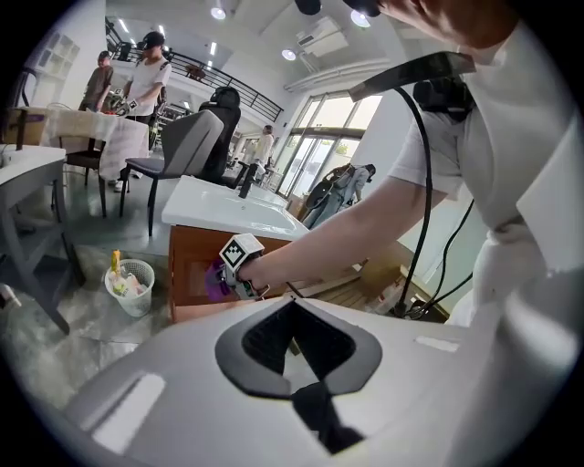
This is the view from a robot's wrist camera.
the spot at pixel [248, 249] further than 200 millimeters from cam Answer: yes
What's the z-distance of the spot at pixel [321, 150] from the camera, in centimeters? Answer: Somewhere near 390.4 centimeters.
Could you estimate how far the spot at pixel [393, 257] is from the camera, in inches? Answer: That's 79.5 inches.
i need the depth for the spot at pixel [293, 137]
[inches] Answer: 190.8 inches.
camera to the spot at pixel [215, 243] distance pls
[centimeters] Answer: 38.7 centimeters, roughly.
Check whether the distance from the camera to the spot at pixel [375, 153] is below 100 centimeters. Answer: no
